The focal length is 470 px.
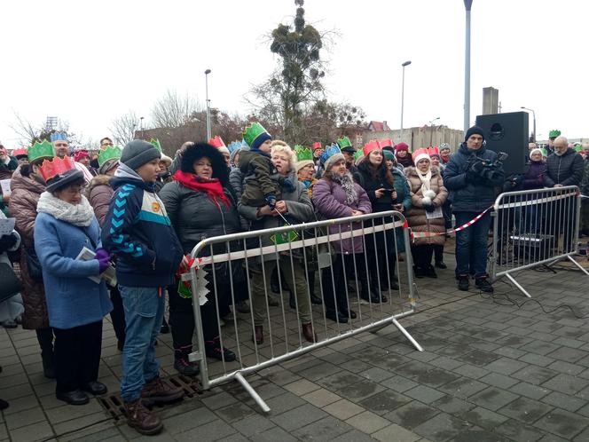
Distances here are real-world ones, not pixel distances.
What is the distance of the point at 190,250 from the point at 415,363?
230 cm

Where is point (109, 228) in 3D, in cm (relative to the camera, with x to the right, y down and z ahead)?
(-125, 5, 320)

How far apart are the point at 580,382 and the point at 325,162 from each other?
3.45 metres

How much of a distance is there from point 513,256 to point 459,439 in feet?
14.8

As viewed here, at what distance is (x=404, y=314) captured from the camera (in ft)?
16.6

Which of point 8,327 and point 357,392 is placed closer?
point 357,392

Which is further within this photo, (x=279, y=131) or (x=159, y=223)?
(x=279, y=131)

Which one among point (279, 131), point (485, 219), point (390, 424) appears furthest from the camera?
point (279, 131)

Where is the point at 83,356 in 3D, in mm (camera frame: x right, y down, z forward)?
(-1732, 1112, 3902)

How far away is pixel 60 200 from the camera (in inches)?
145

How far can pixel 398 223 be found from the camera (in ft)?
16.8

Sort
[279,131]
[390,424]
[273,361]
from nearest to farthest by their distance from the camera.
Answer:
1. [390,424]
2. [273,361]
3. [279,131]

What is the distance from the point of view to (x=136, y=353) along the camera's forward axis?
339 centimetres

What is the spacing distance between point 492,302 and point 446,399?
2.93m

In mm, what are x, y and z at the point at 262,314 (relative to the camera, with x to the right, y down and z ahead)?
(-334, 964, 4891)

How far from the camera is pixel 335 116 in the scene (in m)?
30.8

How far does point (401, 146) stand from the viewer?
28.0 feet

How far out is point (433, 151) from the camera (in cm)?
923

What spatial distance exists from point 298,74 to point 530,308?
2505 centimetres

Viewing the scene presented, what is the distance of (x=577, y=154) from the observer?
9.53 meters

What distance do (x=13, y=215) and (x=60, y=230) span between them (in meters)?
0.76

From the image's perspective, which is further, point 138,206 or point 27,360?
point 27,360

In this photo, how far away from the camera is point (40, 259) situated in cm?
354
